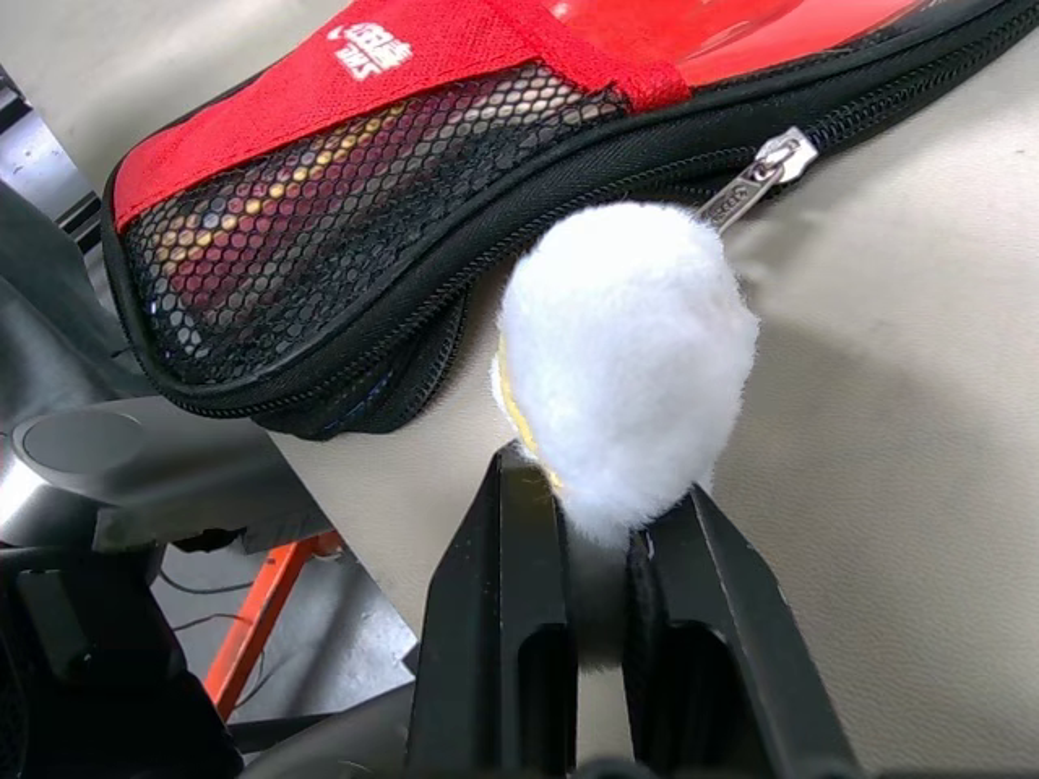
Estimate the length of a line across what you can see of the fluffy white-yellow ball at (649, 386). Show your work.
Real size ~ 3.2 cm
Edge pixels: (548, 232), (708, 475)
Size in pixels = sqrt((708 - 548)**2 + (475 - 232)**2) = 291 px
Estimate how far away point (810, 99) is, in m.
0.129
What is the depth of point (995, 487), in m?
0.103
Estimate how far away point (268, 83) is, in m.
0.182
